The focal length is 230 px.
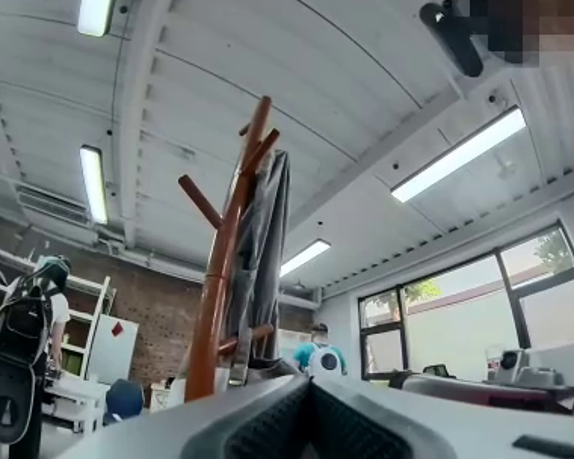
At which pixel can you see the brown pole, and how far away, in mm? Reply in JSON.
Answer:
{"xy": [219, 290], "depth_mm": 288}

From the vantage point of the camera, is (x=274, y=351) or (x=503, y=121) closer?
(x=274, y=351)

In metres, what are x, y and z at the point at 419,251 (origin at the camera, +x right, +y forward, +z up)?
(1.931, 3.004, -0.277)

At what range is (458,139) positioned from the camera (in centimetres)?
164.1

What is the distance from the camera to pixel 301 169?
217.7cm

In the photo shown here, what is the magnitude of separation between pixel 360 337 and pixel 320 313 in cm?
104.3

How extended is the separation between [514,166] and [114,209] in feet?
14.287

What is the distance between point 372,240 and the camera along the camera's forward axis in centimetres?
303.2

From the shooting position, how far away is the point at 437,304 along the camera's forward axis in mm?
2797

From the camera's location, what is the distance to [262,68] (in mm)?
1459

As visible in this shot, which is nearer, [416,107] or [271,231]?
[271,231]

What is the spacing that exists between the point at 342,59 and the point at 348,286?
3525 millimetres

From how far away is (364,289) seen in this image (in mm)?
3875

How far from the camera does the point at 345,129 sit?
1.787 metres

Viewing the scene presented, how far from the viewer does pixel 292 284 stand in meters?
4.277

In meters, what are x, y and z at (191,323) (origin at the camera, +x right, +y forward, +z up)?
(-1.555, 3.310, -1.452)

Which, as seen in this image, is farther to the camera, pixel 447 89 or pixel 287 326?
pixel 287 326

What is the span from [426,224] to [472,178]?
2.750ft
